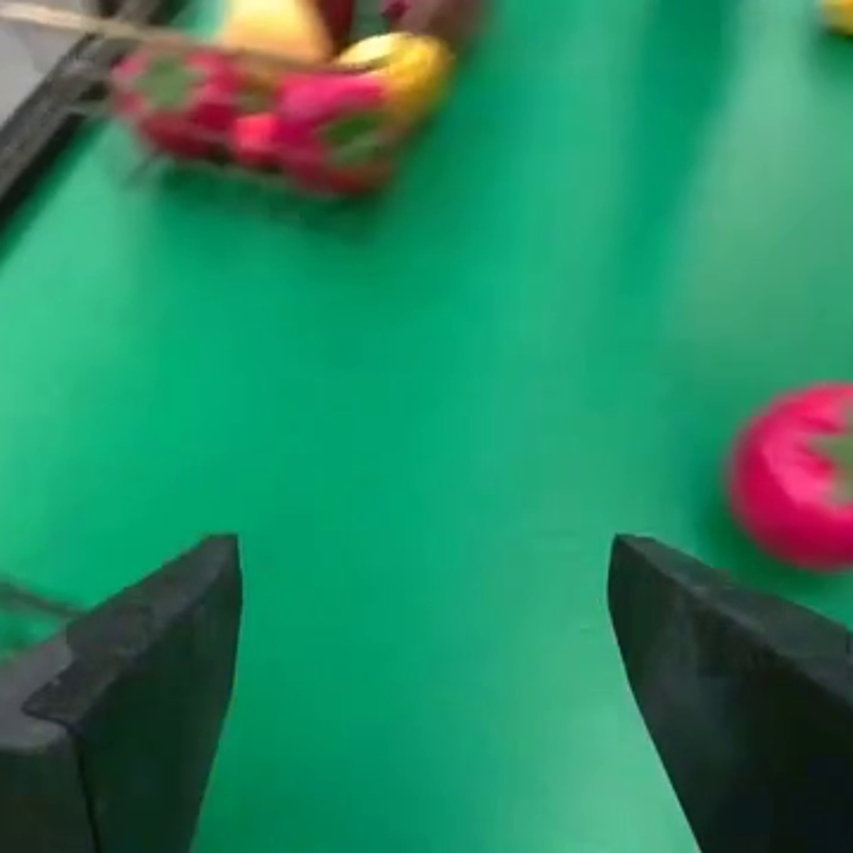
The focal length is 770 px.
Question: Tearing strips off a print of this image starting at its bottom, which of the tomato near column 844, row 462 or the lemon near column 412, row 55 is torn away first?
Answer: the tomato

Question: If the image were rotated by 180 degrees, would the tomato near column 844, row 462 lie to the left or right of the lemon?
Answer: left

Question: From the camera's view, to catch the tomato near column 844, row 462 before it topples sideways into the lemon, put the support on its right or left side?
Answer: left

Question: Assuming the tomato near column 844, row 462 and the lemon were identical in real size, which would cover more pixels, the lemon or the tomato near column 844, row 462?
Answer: the tomato

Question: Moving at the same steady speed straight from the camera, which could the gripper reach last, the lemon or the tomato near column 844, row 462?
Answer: the lemon

